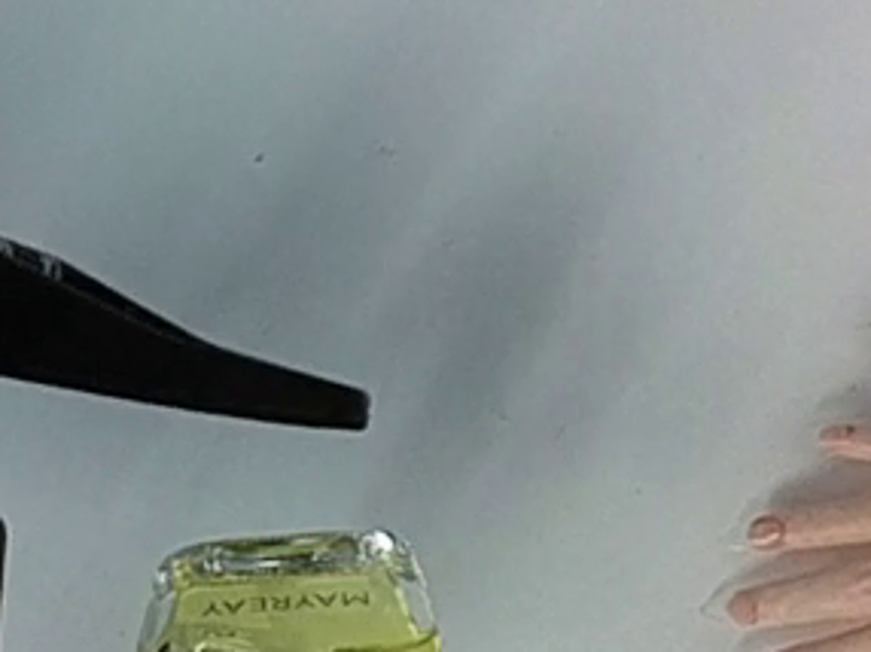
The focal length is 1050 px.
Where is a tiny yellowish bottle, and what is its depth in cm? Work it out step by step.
Position in the image: (315, 604)
Edge pixels: (140, 641), (439, 637)
Apparent size = √((439 − 140)² + (641 − 637)²) = 299 px
Real size ≈ 3.6 cm
Depth = focal length × real size ÷ apparent size = 1050 × 3.6 ÷ 299 = 12.6 cm
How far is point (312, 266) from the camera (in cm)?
45.2
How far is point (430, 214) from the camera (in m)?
0.43
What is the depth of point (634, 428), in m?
0.36
